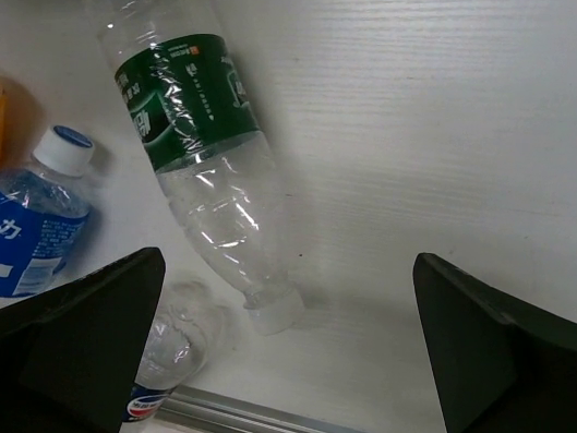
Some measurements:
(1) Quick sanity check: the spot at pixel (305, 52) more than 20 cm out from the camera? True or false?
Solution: True.
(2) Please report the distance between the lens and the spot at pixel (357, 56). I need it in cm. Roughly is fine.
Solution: 24
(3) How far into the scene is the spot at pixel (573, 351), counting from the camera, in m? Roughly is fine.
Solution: 0.06
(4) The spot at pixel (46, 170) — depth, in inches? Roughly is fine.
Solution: 11
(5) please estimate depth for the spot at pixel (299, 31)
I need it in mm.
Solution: 244
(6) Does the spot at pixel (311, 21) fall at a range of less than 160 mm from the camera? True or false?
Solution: False.
